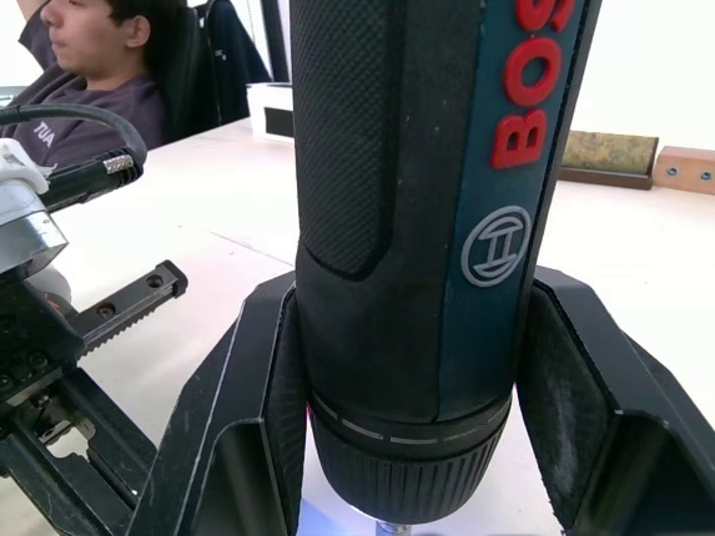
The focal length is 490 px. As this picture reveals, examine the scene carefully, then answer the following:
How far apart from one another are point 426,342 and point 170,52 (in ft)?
3.305

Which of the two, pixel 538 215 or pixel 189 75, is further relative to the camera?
pixel 189 75

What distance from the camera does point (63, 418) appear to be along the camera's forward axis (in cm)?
15.6

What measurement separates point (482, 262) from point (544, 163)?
0.015 meters

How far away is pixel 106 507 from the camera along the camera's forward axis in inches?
5.18

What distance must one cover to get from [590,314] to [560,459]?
0.068 feet

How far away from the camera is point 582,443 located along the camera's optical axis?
63 mm

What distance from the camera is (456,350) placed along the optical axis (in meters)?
0.068

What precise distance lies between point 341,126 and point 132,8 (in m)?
1.009

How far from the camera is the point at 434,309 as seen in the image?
0.064m

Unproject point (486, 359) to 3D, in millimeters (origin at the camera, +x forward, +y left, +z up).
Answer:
(71, -19, -13)

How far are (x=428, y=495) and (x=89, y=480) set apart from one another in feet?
0.353

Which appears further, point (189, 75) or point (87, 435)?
point (189, 75)

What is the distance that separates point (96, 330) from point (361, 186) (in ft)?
0.468

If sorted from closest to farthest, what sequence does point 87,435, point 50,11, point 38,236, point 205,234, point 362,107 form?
1. point 362,107
2. point 38,236
3. point 87,435
4. point 205,234
5. point 50,11

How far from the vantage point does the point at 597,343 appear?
65mm

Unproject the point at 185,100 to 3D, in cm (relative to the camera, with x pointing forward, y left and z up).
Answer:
(90.8, 31.9, 31.2)

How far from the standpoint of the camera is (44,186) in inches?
3.84

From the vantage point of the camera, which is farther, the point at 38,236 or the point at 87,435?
the point at 87,435

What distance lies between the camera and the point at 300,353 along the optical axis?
0.081 meters

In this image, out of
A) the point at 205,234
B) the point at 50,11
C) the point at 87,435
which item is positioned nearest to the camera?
the point at 87,435

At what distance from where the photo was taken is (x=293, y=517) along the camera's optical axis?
0.071m

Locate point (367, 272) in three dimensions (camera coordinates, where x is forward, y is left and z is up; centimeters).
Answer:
(6.4, -0.1, -0.1)
